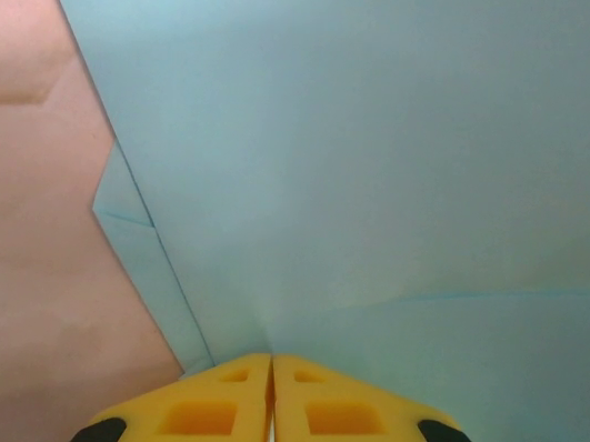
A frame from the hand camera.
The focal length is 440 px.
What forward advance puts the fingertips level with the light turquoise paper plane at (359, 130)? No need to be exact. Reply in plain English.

About 25 mm along the axis.

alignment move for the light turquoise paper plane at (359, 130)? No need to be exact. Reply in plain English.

You'd go 19 mm right and 46 mm up.

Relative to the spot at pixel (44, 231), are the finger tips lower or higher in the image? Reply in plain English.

The finger tips are lower in the image.

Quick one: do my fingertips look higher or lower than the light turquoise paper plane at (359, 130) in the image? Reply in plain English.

In the image, the fingertips appear lower than the light turquoise paper plane at (359, 130).

